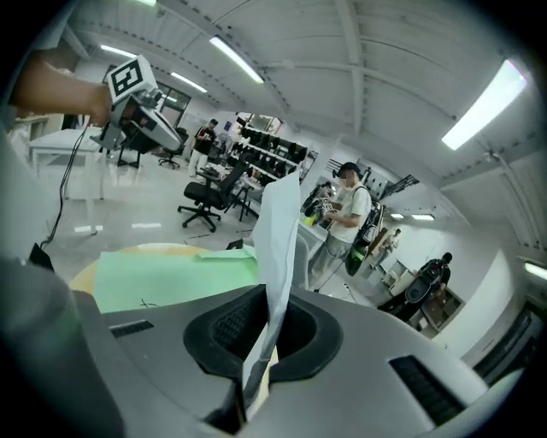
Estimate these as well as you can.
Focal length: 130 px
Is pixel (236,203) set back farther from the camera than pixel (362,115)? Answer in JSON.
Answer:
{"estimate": true}
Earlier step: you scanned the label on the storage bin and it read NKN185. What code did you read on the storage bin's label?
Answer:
NKN185
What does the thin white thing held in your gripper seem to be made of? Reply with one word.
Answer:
Paper
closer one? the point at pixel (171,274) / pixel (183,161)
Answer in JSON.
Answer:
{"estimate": "point at pixel (171,274)"}
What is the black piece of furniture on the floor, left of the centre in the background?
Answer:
An office chair
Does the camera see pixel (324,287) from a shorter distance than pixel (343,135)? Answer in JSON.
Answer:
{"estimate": true}
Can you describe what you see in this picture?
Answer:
A fisheye view of a workshop or lab shows a white sheet held upright in a gripper, with a green sheet on a round surface behind it and several people in the background.
